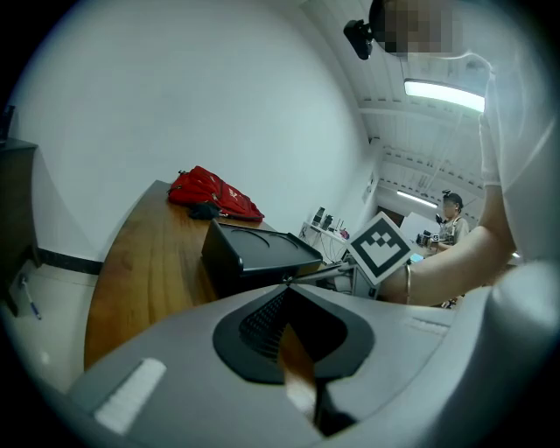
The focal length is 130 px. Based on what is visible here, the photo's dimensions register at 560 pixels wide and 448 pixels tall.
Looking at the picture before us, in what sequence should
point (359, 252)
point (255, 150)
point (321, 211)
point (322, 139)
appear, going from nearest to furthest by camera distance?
point (359, 252) < point (255, 150) < point (322, 139) < point (321, 211)

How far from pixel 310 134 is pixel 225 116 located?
2.657ft

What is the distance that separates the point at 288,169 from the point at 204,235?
1.009 metres

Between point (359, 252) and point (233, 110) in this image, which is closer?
point (359, 252)

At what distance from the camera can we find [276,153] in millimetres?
993

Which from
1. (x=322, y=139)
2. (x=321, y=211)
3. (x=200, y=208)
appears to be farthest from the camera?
(x=321, y=211)

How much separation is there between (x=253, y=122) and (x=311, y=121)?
634 mm

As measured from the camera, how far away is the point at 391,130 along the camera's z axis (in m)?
1.682

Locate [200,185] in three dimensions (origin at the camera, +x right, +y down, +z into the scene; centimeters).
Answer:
(-33.8, -15.9, 48.7)

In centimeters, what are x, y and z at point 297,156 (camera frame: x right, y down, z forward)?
(13.7, -62.4, 114.5)

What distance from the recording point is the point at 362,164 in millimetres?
2221

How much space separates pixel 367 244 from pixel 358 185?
2.588m

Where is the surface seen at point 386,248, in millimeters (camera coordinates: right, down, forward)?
(124, 31, 133)

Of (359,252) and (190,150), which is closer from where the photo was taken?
(359,252)

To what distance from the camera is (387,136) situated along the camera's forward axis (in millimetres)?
1896

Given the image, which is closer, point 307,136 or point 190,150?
point 190,150

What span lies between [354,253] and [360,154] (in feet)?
8.591

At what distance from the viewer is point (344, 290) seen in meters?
0.163

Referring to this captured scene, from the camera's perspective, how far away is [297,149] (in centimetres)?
110.5

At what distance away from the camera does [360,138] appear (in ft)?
5.982

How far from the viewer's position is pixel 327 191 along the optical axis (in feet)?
5.766

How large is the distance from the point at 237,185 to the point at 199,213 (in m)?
0.559

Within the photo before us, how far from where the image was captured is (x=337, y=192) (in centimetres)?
196.3
